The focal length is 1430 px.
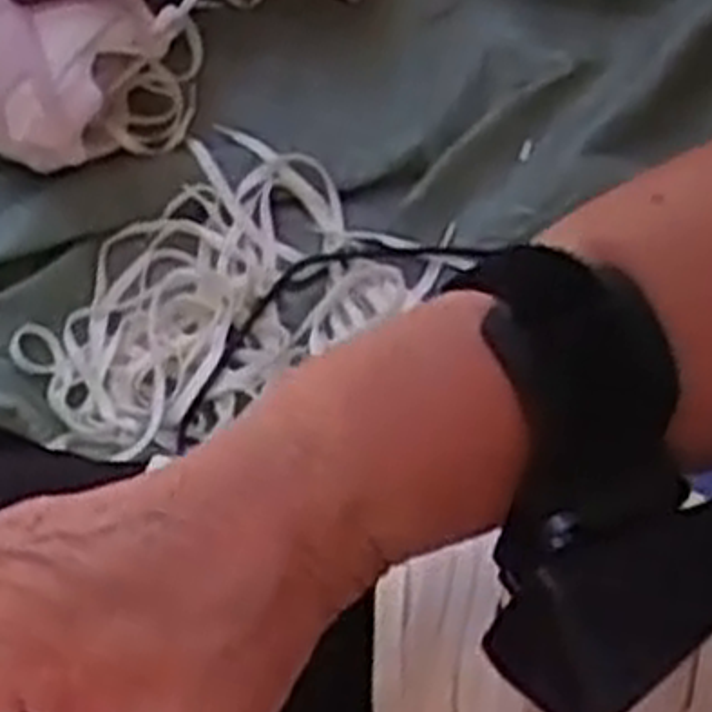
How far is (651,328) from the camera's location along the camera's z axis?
12.44 inches

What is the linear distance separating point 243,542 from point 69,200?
0.633 meters

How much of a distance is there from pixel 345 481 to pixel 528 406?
4.2 cm

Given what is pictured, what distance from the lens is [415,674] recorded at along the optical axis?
1.224ft

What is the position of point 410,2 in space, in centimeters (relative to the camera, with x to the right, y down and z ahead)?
(3.8, -24.7, 100.1)

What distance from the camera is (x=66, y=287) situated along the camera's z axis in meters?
0.856

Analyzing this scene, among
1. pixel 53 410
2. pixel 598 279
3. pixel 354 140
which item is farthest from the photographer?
pixel 354 140

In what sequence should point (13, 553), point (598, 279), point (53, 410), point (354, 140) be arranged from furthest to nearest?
point (354, 140), point (53, 410), point (598, 279), point (13, 553)

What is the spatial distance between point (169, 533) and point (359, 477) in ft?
0.134

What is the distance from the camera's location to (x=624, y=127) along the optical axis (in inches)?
38.39

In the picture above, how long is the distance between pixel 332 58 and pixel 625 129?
0.201 m

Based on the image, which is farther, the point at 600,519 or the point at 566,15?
the point at 566,15

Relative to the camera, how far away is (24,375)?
82.6cm

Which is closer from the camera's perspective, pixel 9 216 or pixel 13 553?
pixel 13 553

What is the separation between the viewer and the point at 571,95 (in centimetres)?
97.1

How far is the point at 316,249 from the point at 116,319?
13.7 centimetres

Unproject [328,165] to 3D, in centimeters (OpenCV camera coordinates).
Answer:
(-1.8, -12.5, 94.3)

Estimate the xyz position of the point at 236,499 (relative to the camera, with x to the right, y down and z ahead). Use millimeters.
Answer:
(-25, 29, 297)

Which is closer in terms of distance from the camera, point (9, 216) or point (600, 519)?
point (600, 519)

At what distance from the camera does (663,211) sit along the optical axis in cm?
32.9

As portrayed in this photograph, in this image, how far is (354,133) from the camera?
94.7 cm

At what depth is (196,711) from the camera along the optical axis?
281 mm

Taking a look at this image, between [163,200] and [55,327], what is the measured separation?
11.9 cm
